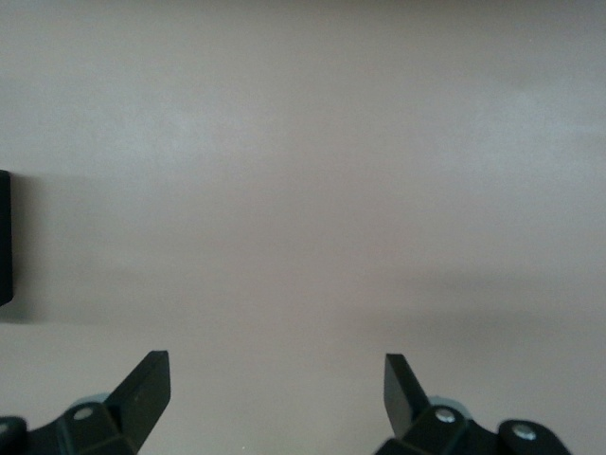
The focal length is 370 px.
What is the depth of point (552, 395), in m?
0.602
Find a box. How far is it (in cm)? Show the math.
Pixel: (4, 237)
Endpoints: (7, 172), (7, 302)
Apparent size = 302 - 172 = 130 px
Real size: about 21.6 cm
Depth = focal length * real size / apparent size = 370 * 21.6 / 130 = 61.5 cm
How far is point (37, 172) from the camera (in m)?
0.594
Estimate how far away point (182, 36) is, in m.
0.565
